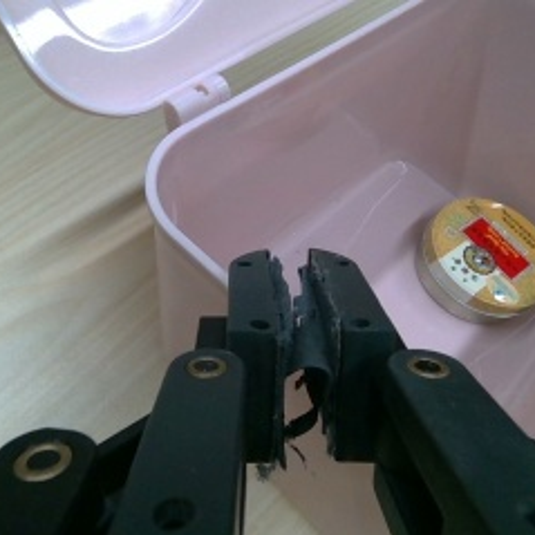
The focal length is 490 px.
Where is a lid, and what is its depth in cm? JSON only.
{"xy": [115, 52], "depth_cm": 19.4}
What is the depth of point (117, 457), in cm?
6.6
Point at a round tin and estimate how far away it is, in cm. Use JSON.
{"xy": [484, 260], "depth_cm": 25.7}
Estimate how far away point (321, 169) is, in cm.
24.1
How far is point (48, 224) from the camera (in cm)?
25.9
